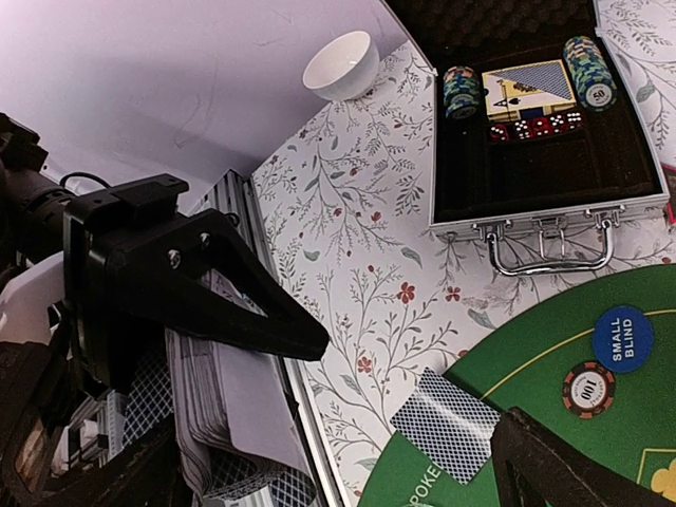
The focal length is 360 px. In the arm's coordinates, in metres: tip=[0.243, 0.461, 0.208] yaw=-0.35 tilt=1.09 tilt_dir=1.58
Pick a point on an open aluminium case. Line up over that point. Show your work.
Open aluminium case: at (634, 195)
Going straight down, the gripper lands at: (491, 428)
Gap right in the picture: about 0.151 m
Gap up in the picture: about 0.131 m
Picture right, in the arm's axes = (cos(yaw), sin(yaw)) = (cos(-0.35), sin(-0.35)) = (0.939, -0.343)
Picture up, in the arm's axes = (-sin(yaw), cos(yaw)) = (0.343, 0.939)
Move = gap right * picture right + gap up * picture up = 0.151 * (0.939, -0.343) + 0.131 * (0.343, 0.939) = (0.187, 0.071) m
New position = tip + move = (0.243, 0.461) + (0.187, 0.071) = (0.430, 0.532) m
Distance to move = sqrt(0.187^2 + 0.071^2) = 0.200 m
Lined up before the move (within 0.02 m)? 0.200 >= 0.02, so no
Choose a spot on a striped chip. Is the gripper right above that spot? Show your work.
Striped chip: at (588, 389)
Going straight down, the gripper lands at: (491, 428)
Gap right in the picture: about 0.077 m
Gap up in the picture: about 0.013 m
Picture right, in the arm's axes = (cos(yaw), sin(yaw)) = (cos(-0.35), sin(-0.35)) = (0.939, -0.343)
Picture up, in the arm's axes = (-sin(yaw), cos(yaw)) = (0.343, 0.939)
Move = gap right * picture right + gap up * picture up = 0.077 * (0.939, -0.343) + 0.013 * (0.343, 0.939) = (0.077, -0.014) m
New position = tip + move = (0.243, 0.461) + (0.077, -0.014) = (0.320, 0.447) m
Distance to move = sqrt(0.077^2 + (-0.014)^2) = 0.078 m
Lined up (within 0.02 m)? 0.078 >= 0.02, so no
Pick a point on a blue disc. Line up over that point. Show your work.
Blue disc: at (623, 338)
Going straight down, the gripper lands at: (491, 428)
Gap right in the picture: about 0.111 m
Gap up in the picture: about 0.040 m
Picture right, in the arm's axes = (cos(yaw), sin(yaw)) = (cos(-0.35), sin(-0.35)) = (0.939, -0.343)
Picture up, in the arm's axes = (-sin(yaw), cos(yaw)) = (0.343, 0.939)
Move = gap right * picture right + gap up * picture up = 0.111 * (0.939, -0.343) + 0.040 * (0.343, 0.939) = (0.118, -0.001) m
New position = tip + move = (0.243, 0.461) + (0.118, -0.001) = (0.361, 0.460) m
Distance to move = sqrt(0.118^2 + (-0.001)^2) = 0.118 m
Lined up before the move (within 0.02 m)? 0.118 >= 0.02, so no
